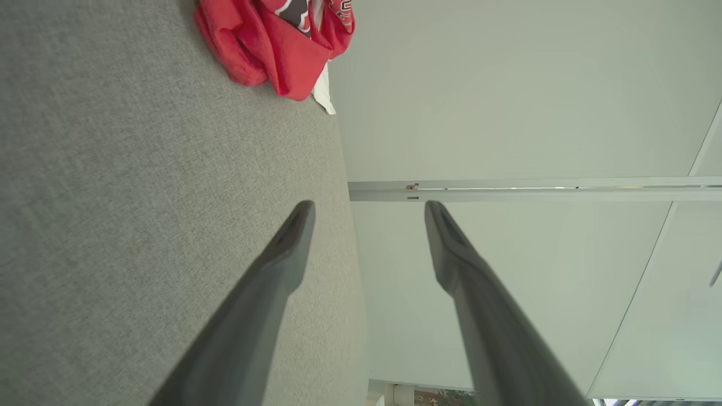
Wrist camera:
Query: Compute the depth of the spot at 277,215 in camera coordinates.
a) 5.2 inches
b) 17.6 inches
c) 9.6 inches
d) 32.2 inches
Result: c
Query: Guess how far the spot at 92,263 is from the lens.
a) 0.4 inches
b) 2.1 inches
c) 0.9 inches
d) 4.5 inches
Result: d
Query: Depth of the spot at 210,23 from the viewer?
a) 11.4 inches
b) 22.5 inches
c) 5.8 inches
Result: c
Query: How far does the spot at 638,261 lie from the point of view of this shot?
a) 18.8 inches
b) 31.3 inches
Result: b
Query: How far is the spot at 634,242 from me, looking through this camera?
a) 19.4 inches
b) 30.5 inches
Result: b
